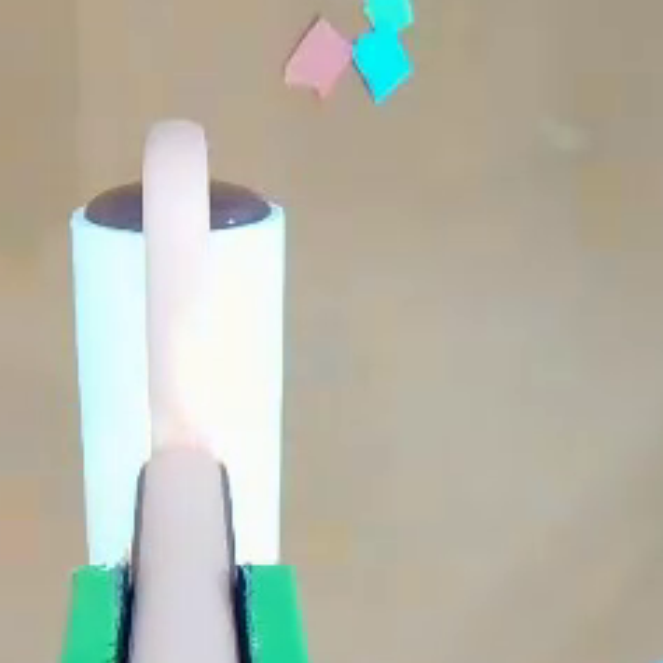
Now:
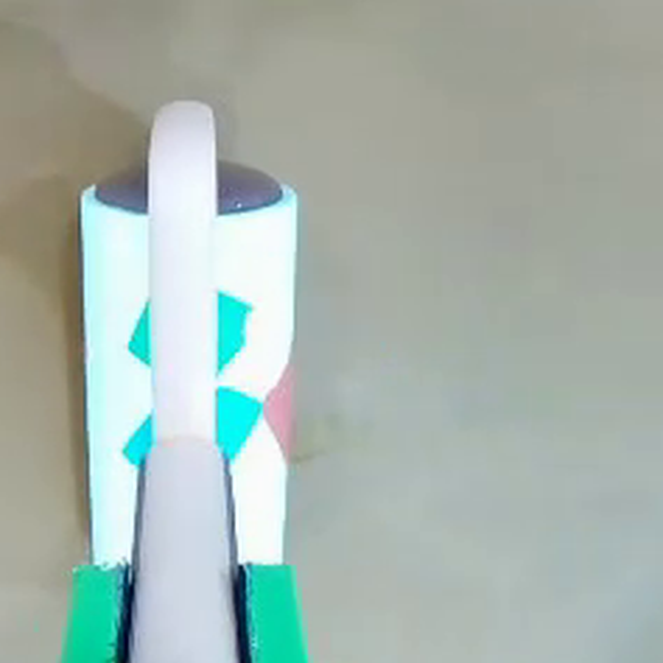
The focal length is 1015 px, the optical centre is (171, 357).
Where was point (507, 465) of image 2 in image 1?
[657, 195]
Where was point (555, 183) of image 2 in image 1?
out of view
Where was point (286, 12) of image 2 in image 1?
out of view
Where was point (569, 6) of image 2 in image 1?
out of view
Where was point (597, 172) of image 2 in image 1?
out of view
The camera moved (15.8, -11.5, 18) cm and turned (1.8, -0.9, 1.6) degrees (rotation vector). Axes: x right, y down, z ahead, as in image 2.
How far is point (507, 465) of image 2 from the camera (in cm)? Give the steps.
In image 1: (657, 195)
Lens distortion: too large to triangulate
Estimated depth: about 32.1 cm
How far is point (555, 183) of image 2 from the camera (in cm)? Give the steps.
In image 1: out of view, so can't triangulate
Estimated depth: about 29.8 cm
